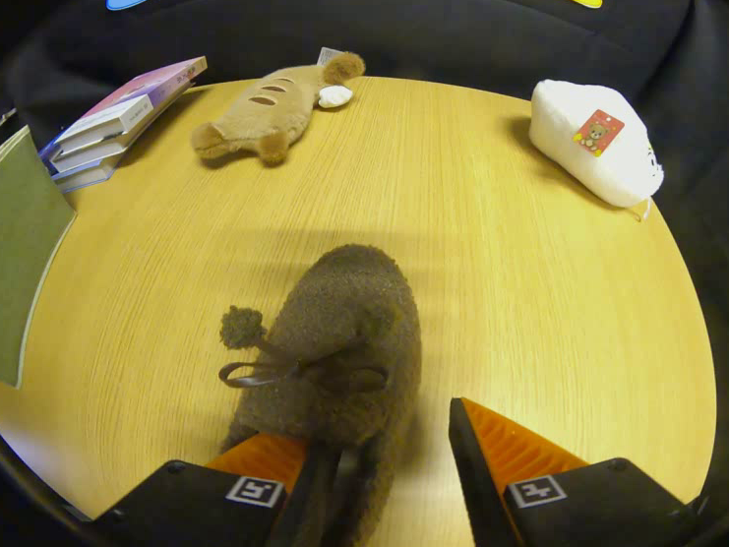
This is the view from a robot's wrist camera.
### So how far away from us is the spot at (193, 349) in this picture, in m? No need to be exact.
0.22m

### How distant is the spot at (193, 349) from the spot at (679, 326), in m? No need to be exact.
0.45m

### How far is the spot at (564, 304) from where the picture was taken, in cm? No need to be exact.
23cm

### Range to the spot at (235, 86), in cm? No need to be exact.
46cm

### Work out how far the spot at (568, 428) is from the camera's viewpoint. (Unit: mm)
173mm

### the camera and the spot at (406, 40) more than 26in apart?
nope

